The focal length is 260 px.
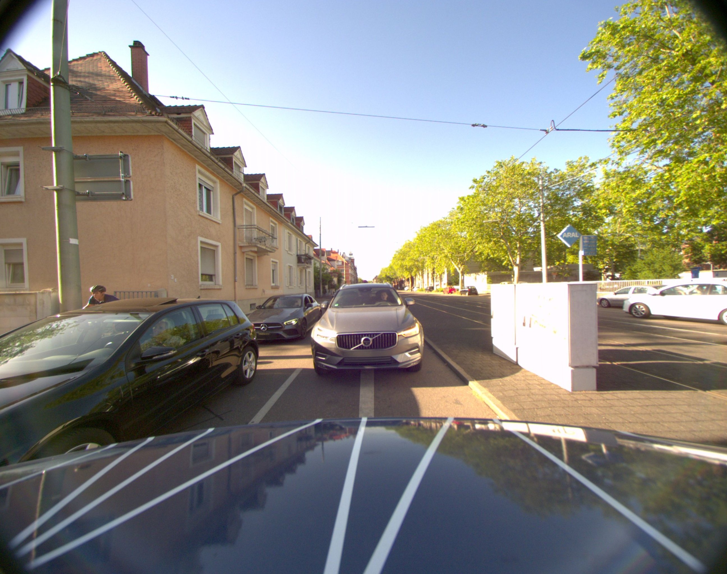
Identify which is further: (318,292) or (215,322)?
(318,292)

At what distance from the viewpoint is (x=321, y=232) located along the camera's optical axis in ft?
127

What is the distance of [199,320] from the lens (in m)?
3.58

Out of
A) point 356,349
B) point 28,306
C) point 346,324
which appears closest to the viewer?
point 356,349

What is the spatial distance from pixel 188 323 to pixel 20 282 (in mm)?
12585

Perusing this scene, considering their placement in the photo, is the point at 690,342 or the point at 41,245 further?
the point at 41,245

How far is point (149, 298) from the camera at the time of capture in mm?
9099

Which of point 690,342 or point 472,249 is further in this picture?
point 472,249

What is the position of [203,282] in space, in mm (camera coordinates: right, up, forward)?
(-7517, 340, 11911)

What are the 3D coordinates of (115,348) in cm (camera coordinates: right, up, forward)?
(-324, -76, 331)

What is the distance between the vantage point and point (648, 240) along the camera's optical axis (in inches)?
1495

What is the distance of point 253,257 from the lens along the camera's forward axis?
54.4 ft

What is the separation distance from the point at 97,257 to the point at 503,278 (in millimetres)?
47881

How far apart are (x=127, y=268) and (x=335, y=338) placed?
389 inches

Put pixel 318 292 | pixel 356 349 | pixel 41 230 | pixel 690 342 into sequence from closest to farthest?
pixel 356 349 < pixel 690 342 < pixel 41 230 < pixel 318 292

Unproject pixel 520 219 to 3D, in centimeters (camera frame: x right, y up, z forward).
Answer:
(1757, 794, 2889)

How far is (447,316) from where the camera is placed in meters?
12.3

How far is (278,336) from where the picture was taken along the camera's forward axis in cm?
715

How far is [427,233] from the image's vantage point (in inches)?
1937

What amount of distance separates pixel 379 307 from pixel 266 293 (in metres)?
14.3

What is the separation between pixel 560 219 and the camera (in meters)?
27.8

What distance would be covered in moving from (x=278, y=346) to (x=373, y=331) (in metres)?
4.65

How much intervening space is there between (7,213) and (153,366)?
1282 centimetres
